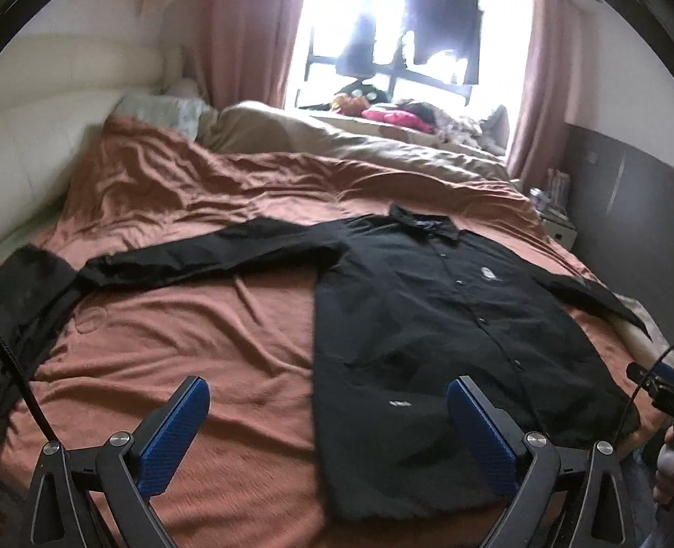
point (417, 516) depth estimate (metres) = 0.151
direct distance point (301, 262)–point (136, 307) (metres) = 0.262
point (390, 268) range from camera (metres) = 0.464
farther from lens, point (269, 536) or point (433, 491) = point (433, 491)
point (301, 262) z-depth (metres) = 0.464
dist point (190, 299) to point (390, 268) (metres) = 0.305
